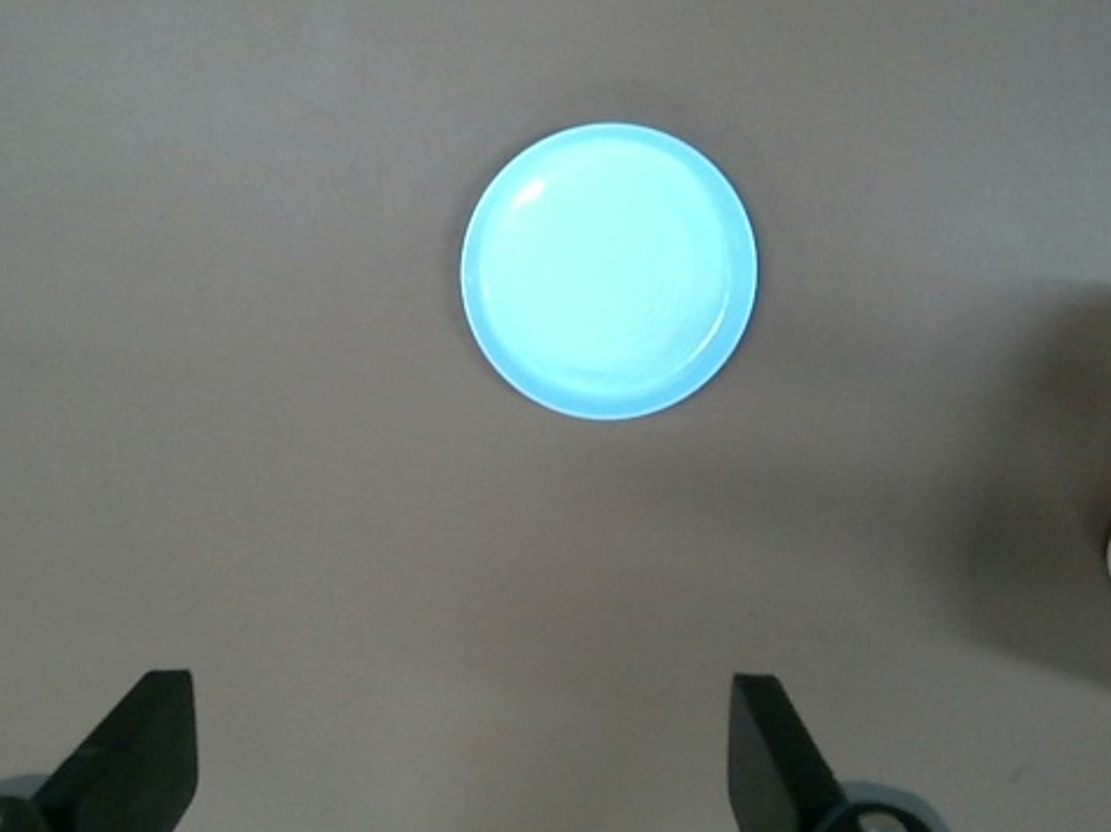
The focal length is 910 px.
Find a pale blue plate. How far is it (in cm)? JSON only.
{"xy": [608, 277], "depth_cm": 58.5}
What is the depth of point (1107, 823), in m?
0.64
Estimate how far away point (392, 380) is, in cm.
61.5
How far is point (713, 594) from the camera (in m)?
0.63
